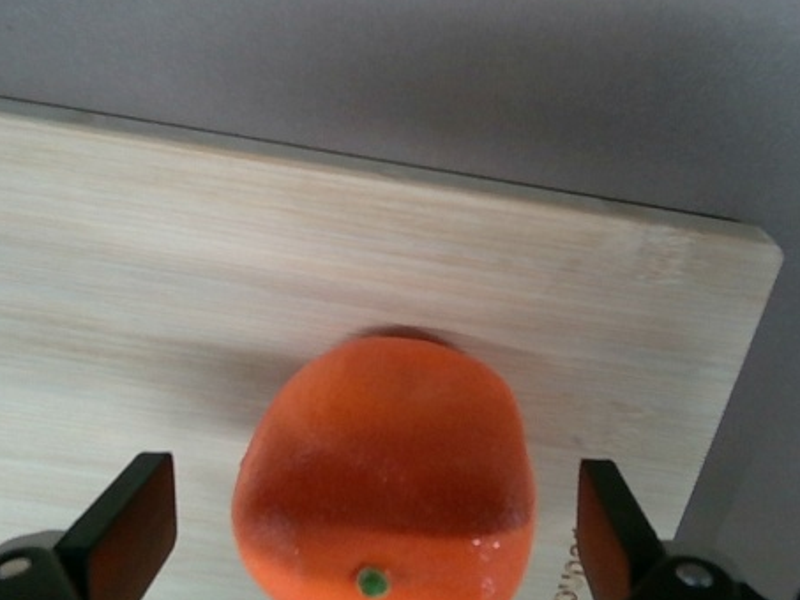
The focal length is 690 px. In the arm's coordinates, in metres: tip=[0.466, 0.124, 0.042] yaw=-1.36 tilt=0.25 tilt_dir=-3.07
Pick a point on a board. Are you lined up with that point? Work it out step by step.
Board: pixel (117, 265)
Where the gripper would land: (377, 495)
Offset right in the image ≈ -0.072 m
Offset up in the image ≈ 0.047 m
Image right, in the arm's axes = (cos(yaw), sin(yaw)) = (cos(-1.36), sin(-1.36)) = (0.209, -0.978)
Image up, in the arm's axes = (-sin(yaw), cos(yaw)) = (0.978, 0.209)
Move = offset right × image right + offset up × image up = -0.072 × (0.209, -0.978) + 0.047 × (0.978, 0.209) = (0.031, 0.080) m
New position = tip + move = (0.466, 0.124) + (0.031, 0.080) = (0.497, 0.204) m
Distance to move = √(0.031² + 0.080²) = 0.086 m
Lined up (within 0.02 m)? 0.086 ≥ 0.02, so no
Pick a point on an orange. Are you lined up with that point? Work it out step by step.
Orange: pixel (382, 484)
Where the gripper would land: (377, 495)
Offset right in the image ≈ 0.003 m
Offset up in the image ≈ 0.017 m
Image right, in the arm's axes = (cos(yaw), sin(yaw)) = (cos(-1.36), sin(-1.36)) = (0.209, -0.978)
Image up, in the arm's axes = (-sin(yaw), cos(yaw)) = (0.978, 0.209)
Move = offset right × image right + offset up × image up = 0.003 × (0.209, -0.978) + 0.017 × (0.978, 0.209) = (0.017, 0.001) m
New position = tip + move = (0.466, 0.124) + (0.017, 0.001) = (0.483, 0.125) m
Distance to move = √(0.017² + 0.001²) = 0.017 m
Lined up (within 0.02 m)? 0.017 < 0.02, so yes
